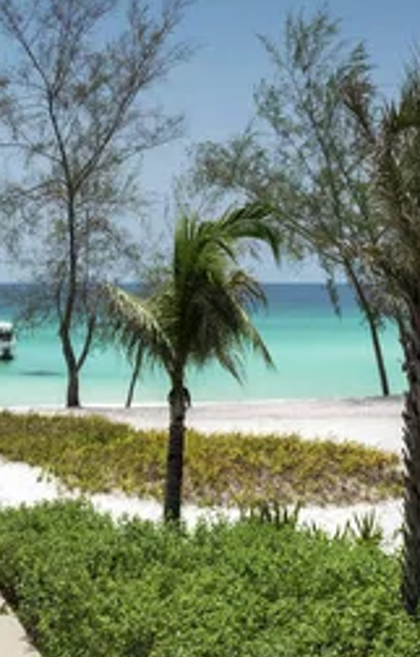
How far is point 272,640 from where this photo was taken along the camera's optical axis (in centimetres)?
642

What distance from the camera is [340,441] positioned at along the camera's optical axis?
23454mm

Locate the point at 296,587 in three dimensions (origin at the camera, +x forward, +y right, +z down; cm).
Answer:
(821, 59, 179)

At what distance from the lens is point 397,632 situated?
7.00 metres

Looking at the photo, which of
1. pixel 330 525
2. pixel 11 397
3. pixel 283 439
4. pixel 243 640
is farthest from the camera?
pixel 11 397

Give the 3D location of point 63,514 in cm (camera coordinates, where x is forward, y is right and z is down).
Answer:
(1131, -143, 180)

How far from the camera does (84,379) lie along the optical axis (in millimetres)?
57066

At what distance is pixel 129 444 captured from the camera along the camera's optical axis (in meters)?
20.9

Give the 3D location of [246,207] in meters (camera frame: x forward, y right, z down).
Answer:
(13.59, 0.44, -1.46)

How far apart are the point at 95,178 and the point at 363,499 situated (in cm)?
1655

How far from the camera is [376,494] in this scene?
17.6 m

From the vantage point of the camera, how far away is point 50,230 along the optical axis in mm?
31451

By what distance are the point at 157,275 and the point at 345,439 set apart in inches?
413

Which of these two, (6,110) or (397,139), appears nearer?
(397,139)

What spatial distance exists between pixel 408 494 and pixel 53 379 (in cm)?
4881

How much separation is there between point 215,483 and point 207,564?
879 cm

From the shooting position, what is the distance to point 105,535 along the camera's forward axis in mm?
9893

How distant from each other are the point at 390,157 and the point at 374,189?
239 millimetres

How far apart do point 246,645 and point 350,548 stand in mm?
3821

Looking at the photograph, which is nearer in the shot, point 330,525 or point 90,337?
point 330,525

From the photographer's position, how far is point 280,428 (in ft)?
83.7

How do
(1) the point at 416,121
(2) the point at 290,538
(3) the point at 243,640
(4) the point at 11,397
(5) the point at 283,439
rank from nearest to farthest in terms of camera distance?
(3) the point at 243,640 < (1) the point at 416,121 < (2) the point at 290,538 < (5) the point at 283,439 < (4) the point at 11,397

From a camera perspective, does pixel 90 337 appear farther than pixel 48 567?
Yes
